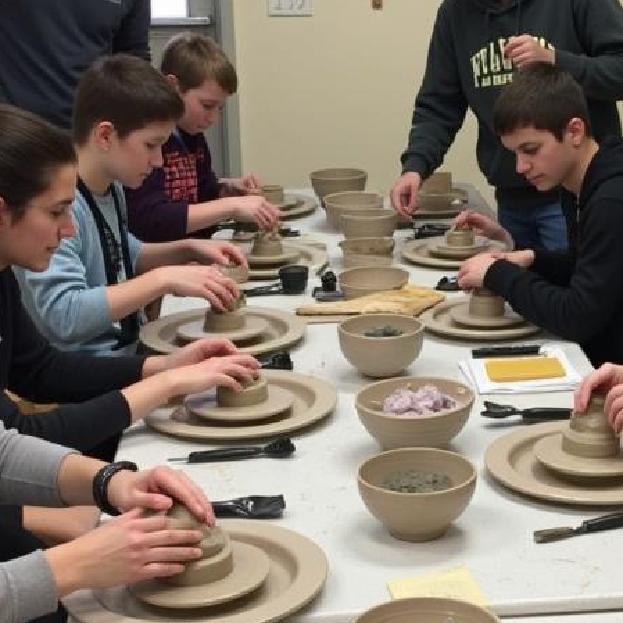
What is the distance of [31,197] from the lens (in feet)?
6.80

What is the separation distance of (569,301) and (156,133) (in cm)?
92

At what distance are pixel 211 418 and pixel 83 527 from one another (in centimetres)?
28

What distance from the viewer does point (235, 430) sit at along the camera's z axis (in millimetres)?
1883

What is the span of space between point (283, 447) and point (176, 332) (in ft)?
2.31

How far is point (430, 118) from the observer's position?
372 centimetres

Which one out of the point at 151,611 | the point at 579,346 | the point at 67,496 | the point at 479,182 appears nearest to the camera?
the point at 151,611

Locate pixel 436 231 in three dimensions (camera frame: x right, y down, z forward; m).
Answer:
(0.32, -0.20, 3.26)

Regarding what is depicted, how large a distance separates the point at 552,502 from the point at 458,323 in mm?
841

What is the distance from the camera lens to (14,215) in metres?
2.07

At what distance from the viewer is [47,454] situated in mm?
1867

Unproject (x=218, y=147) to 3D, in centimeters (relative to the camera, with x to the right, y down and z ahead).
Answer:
(-37, -66, 540)

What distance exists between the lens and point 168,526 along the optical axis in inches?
55.4

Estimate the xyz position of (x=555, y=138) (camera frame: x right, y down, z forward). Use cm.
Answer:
(48, -34, 253)

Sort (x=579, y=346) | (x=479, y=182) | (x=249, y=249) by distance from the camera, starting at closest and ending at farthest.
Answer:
(x=579, y=346) < (x=249, y=249) < (x=479, y=182)

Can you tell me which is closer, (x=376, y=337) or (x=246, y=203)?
(x=376, y=337)

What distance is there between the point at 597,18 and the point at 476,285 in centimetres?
126

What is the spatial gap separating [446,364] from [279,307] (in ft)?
1.60

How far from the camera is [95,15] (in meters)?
3.58

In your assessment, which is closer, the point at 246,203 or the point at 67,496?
the point at 67,496

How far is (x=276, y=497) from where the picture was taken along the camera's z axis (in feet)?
5.37

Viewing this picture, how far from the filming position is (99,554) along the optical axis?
4.62 feet

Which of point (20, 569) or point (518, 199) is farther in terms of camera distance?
point (518, 199)
